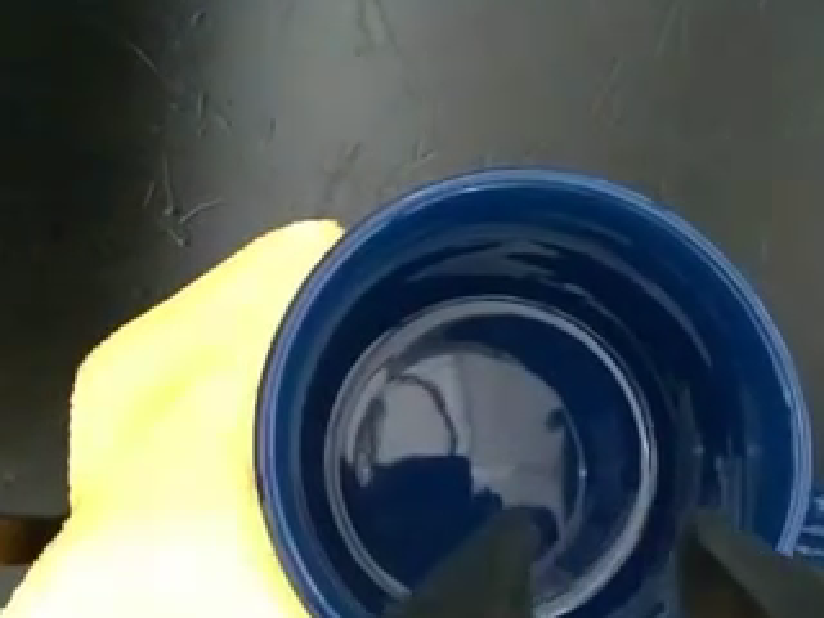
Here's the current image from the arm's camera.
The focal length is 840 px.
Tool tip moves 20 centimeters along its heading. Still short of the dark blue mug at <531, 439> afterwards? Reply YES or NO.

NO

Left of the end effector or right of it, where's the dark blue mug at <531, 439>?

left

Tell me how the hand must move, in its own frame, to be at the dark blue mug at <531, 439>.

1.1 centimeters to the left, 3.6 centimeters down and 12.5 centimeters forward

